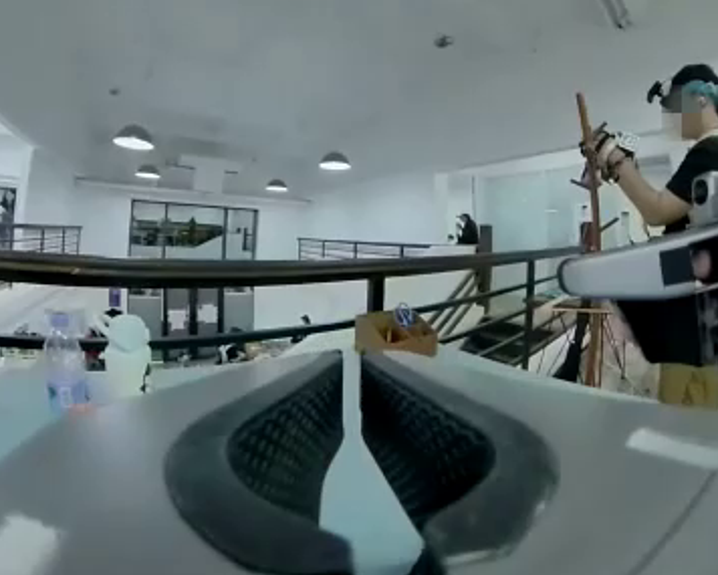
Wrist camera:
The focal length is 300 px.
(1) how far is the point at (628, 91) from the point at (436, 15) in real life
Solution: Estimated: 2.73 meters.
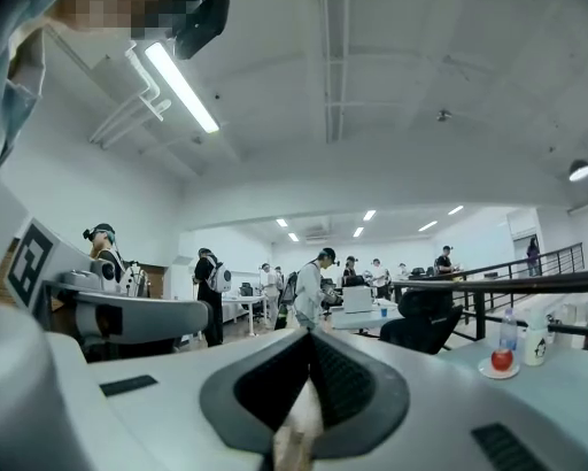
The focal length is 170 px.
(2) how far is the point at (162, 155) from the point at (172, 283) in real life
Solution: Estimated: 2.24 meters.
